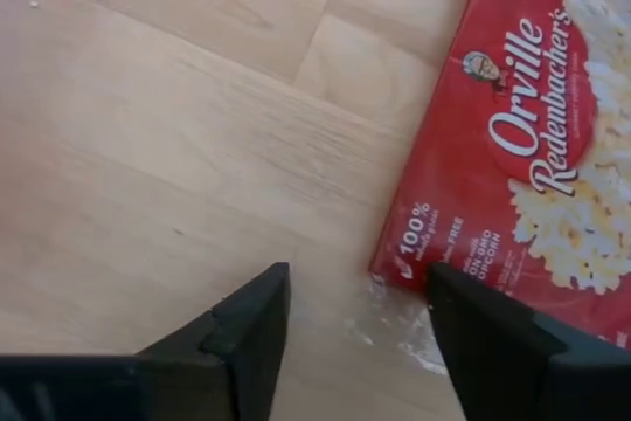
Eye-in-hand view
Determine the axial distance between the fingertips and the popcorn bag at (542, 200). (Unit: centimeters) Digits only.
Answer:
1.1
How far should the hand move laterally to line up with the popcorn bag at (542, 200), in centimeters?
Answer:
right 5.6
